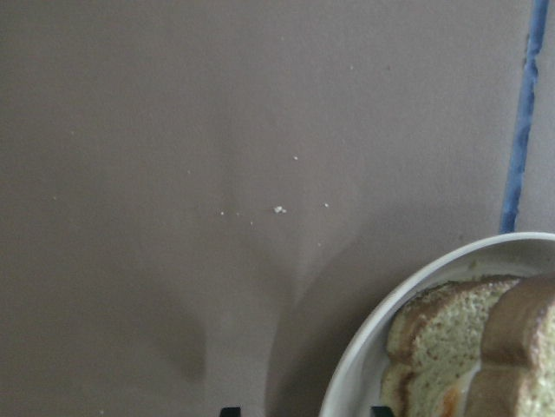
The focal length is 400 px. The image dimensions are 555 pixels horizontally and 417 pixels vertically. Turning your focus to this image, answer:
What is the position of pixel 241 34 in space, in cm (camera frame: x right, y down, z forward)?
(-1.5, -7.4, 17.0)

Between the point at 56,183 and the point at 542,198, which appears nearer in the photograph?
the point at 56,183

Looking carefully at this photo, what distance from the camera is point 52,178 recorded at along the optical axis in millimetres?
154

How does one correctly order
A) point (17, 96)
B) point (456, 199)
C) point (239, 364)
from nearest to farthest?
point (17, 96) → point (239, 364) → point (456, 199)

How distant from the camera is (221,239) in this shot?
171 millimetres

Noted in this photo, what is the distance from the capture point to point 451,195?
0.650 ft

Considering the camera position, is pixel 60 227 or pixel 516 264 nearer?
pixel 60 227

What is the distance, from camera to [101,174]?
0.519 feet

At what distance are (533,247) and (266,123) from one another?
134mm

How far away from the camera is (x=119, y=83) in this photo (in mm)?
158

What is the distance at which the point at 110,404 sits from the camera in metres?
0.16

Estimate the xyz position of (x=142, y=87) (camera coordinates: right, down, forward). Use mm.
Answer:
(-54, -49, 161)

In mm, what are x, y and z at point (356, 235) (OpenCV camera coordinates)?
(36, 11, 186)

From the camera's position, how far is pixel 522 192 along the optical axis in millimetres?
209

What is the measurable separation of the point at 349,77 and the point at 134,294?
132mm

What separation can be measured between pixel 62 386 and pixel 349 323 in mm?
123

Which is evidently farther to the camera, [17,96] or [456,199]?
[456,199]

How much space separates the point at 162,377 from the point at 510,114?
0.681ft

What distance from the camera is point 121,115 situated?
159mm

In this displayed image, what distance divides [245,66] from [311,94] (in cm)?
3.1

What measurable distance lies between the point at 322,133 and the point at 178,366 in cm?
11.7

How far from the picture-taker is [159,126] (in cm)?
16.3

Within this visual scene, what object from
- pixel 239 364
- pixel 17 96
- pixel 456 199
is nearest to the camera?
pixel 17 96
